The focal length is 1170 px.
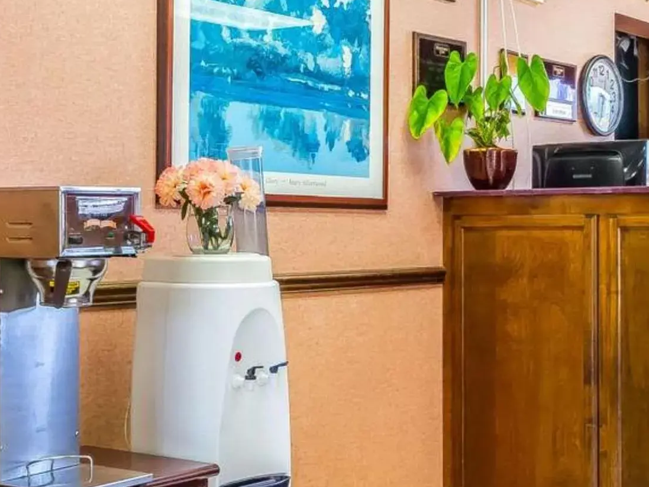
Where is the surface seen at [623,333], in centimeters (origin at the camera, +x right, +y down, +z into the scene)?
(114, 34, 437)

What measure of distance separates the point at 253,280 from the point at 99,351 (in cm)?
60

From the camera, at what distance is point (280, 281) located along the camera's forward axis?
4.08 meters

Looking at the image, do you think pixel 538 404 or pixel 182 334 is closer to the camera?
pixel 182 334

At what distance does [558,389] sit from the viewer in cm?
455

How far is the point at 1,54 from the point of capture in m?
3.27

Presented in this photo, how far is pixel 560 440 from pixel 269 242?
145 cm

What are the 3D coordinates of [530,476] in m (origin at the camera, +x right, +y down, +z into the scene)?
(0.82, 0.93, 4.63)

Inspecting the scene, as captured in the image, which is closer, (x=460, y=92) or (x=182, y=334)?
(x=182, y=334)

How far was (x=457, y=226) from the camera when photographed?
191 inches

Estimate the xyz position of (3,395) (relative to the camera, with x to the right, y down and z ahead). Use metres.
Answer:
(-0.72, 0.34, 2.77)

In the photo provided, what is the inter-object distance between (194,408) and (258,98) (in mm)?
1239

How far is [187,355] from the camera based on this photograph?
3.17 metres

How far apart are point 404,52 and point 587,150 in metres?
0.93

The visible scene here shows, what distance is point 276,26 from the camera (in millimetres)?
4018

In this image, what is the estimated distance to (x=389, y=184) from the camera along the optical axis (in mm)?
4564

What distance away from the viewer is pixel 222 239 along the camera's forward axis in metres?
3.34

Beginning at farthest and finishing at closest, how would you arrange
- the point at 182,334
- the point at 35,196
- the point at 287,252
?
the point at 287,252 > the point at 182,334 > the point at 35,196

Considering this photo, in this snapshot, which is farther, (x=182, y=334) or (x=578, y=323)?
(x=578, y=323)

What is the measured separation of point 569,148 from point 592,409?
118 centimetres

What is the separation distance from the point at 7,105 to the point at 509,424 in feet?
7.91

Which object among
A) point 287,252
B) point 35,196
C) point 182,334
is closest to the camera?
point 35,196

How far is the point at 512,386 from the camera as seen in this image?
15.4 ft
